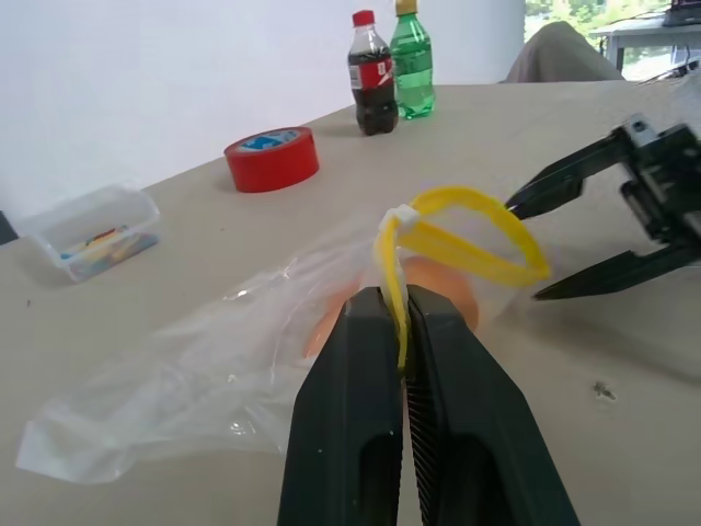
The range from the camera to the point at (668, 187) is 21 centimetres.
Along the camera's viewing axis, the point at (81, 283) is 39 centimetres out.
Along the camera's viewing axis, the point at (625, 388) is 19 centimetres out.
